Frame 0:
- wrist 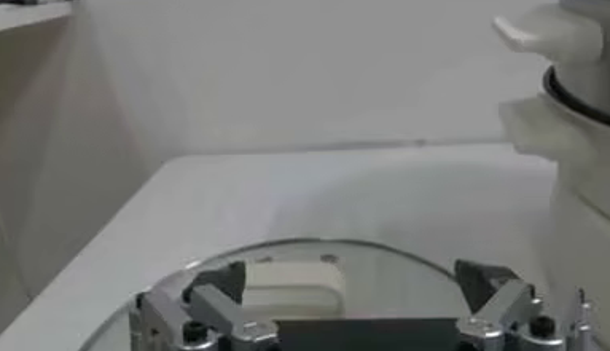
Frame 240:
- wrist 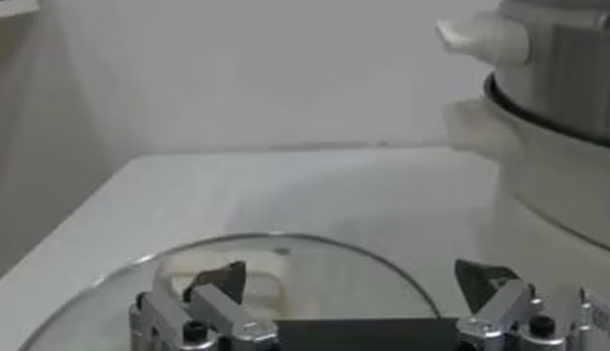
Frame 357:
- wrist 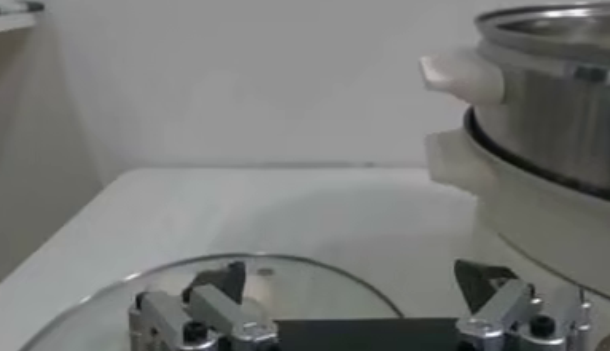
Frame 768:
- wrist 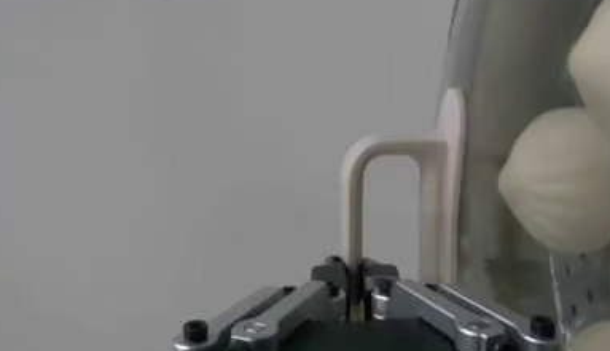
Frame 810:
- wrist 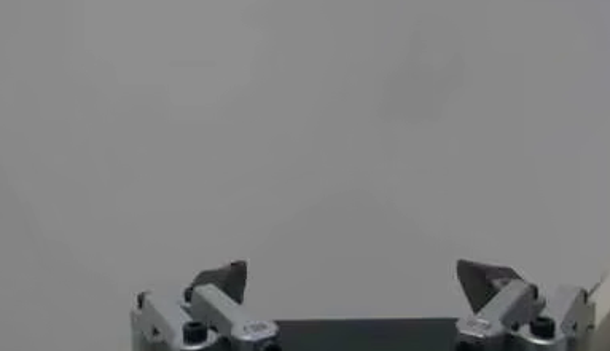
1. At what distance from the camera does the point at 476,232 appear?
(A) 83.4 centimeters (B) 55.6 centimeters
(B) 55.6 centimeters
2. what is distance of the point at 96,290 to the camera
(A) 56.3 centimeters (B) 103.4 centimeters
(A) 56.3 centimeters
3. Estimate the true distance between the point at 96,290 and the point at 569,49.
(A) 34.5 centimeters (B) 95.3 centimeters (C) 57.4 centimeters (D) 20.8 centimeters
(C) 57.4 centimeters
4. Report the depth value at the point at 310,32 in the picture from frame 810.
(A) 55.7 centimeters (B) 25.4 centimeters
(A) 55.7 centimeters
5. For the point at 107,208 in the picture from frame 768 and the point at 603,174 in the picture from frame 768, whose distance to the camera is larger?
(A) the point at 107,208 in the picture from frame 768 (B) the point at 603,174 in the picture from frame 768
(A) the point at 107,208 in the picture from frame 768
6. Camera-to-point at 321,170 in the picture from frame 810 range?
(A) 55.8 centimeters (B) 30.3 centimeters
(A) 55.8 centimeters
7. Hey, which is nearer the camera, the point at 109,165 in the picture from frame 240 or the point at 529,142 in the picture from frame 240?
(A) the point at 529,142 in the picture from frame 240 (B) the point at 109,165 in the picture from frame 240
(A) the point at 529,142 in the picture from frame 240
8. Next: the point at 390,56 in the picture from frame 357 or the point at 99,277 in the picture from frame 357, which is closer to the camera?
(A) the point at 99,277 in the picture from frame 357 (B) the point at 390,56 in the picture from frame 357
(A) the point at 99,277 in the picture from frame 357
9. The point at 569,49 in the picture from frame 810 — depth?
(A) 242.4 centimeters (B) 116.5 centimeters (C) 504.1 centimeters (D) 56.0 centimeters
(D) 56.0 centimeters
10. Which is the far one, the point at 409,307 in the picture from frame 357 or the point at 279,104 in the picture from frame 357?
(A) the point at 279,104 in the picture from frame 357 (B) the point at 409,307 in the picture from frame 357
(A) the point at 279,104 in the picture from frame 357
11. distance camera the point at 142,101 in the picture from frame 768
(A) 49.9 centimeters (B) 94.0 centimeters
(A) 49.9 centimeters
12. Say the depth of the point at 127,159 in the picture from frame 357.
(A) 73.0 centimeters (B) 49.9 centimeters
(A) 73.0 centimeters
